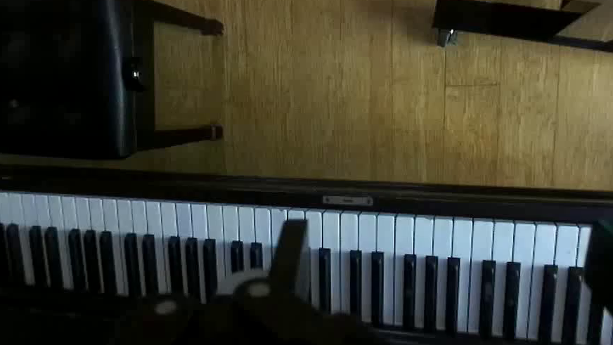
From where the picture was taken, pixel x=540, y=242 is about 0.58 metres away.
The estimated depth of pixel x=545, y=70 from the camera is 1.21 metres.
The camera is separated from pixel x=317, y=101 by 1.42 metres.
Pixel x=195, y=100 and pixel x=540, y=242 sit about 1.15 metres from each other.
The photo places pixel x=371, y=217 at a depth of 0.64 metres.
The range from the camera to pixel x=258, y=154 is 1.50 metres.
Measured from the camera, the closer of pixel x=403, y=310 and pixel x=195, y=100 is pixel x=403, y=310.
